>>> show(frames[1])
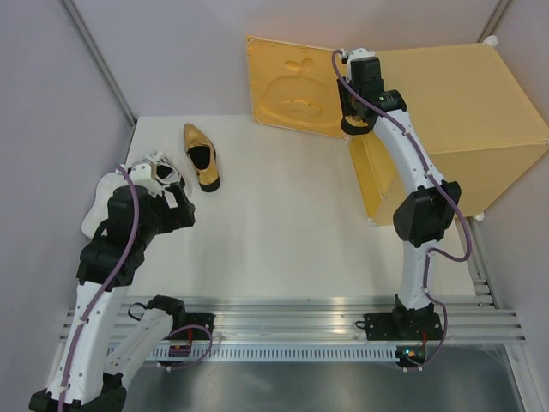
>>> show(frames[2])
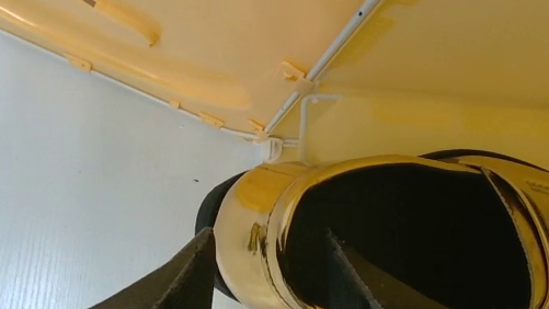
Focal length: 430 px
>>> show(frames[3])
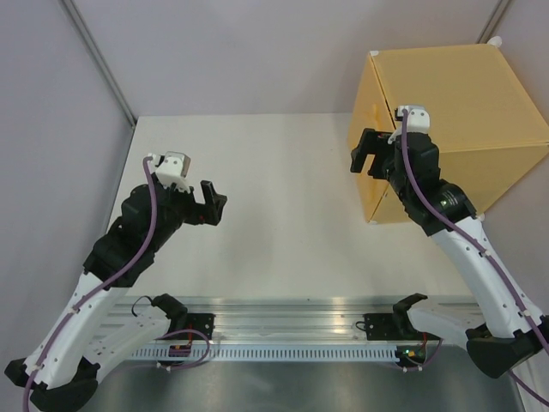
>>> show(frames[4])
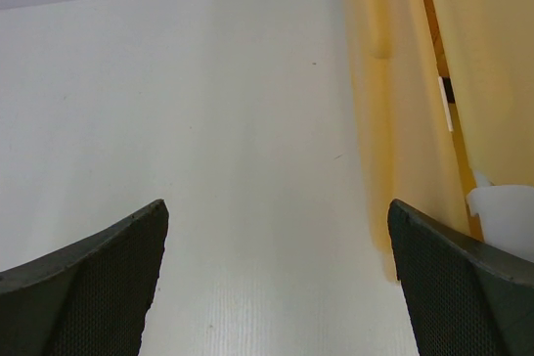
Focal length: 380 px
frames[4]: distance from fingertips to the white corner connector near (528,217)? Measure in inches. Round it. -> Around 3 in, I'd say.
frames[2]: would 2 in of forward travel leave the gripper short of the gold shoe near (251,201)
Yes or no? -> No
